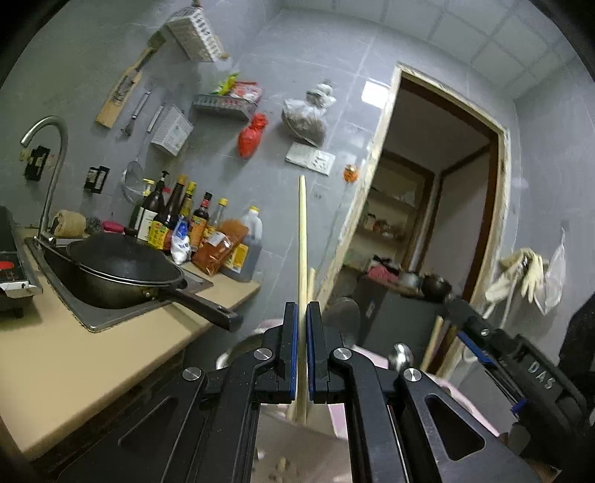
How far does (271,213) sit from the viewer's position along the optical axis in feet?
2.696

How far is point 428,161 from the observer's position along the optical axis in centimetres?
188.2

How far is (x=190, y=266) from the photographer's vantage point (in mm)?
669

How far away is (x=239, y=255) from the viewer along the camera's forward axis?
72.8 centimetres

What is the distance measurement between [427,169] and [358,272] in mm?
1296

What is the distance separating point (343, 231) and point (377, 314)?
0.603 meters

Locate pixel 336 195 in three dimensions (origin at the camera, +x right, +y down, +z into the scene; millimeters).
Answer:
(139, -201, 814)

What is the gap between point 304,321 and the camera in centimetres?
11.8

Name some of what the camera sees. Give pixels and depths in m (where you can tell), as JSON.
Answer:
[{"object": "doorway", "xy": [427, 223], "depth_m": 1.901}, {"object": "pale wooden chopstick", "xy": [302, 230]}, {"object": "tan counter", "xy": [74, 352]}, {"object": "black wok", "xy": [122, 267], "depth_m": 0.330}]

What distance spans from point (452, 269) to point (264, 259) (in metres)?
1.275

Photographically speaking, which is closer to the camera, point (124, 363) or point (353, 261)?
point (124, 363)

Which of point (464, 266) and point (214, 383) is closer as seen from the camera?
point (214, 383)

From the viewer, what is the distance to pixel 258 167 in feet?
2.693

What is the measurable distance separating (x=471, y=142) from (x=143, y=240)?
6.898 ft

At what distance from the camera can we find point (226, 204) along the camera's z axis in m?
0.828

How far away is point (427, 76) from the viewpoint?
30.75 inches

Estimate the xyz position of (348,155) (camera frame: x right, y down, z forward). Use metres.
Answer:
(0.189, -0.364, 0.808)
